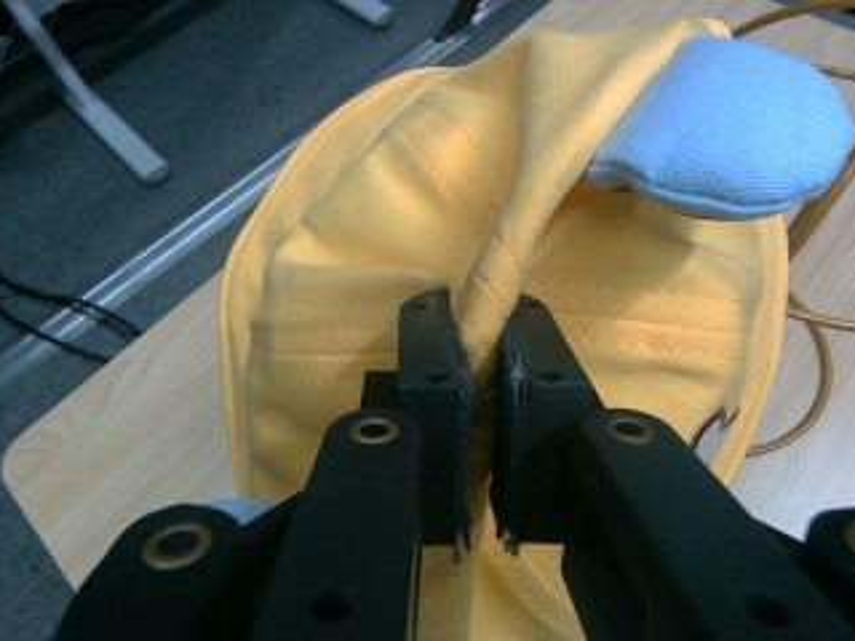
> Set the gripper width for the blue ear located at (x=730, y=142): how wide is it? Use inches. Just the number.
1.3
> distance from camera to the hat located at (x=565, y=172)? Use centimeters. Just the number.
10.2
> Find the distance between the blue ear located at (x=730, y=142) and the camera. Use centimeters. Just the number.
9.3
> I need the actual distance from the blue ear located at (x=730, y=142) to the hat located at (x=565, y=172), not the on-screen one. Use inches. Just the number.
1.0
